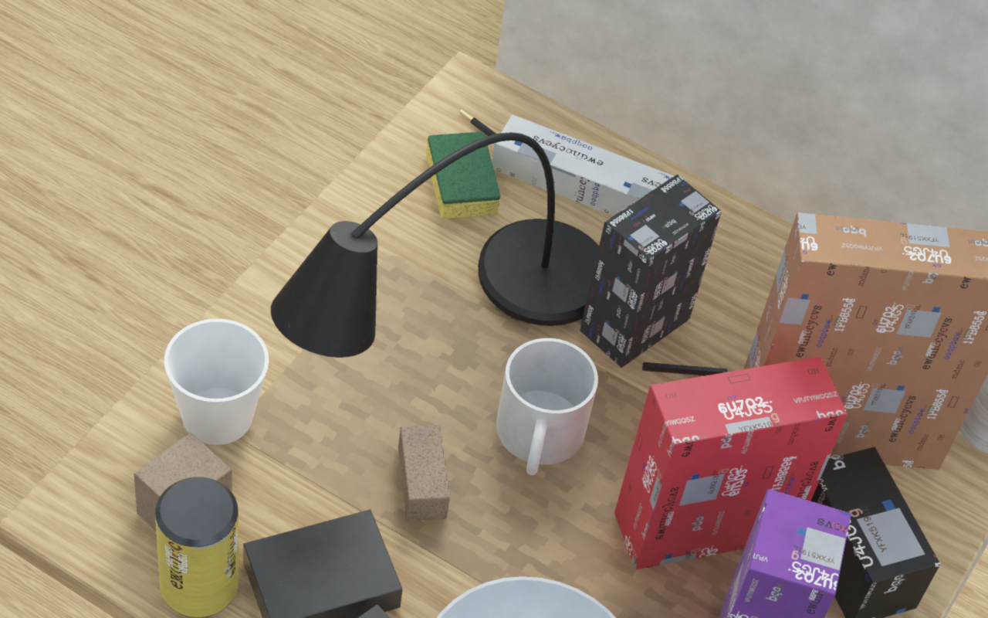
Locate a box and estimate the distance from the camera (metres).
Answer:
[576,168], 1.934 metres

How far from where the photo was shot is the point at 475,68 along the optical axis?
81.24 inches

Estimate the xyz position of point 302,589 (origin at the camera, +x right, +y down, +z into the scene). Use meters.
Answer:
(-0.160, 0.235, 1.610)

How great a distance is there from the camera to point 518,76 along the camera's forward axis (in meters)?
2.23

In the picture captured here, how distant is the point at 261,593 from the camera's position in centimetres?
160.5

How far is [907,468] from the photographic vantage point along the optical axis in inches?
70.61

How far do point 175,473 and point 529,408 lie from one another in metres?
0.31

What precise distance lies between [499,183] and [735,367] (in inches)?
12.36

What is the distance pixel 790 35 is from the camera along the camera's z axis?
196.5cm

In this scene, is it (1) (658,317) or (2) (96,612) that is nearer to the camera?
(1) (658,317)

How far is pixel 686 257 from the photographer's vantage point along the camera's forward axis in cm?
176.5

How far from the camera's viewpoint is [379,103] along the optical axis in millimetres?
3323

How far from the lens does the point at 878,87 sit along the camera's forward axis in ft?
6.39

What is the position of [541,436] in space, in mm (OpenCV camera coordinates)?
(42, 111, 1686)

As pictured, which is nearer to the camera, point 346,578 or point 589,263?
point 346,578

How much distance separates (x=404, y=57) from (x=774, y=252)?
5.150 feet

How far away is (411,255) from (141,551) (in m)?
0.42

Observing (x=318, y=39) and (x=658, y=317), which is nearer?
(x=658, y=317)
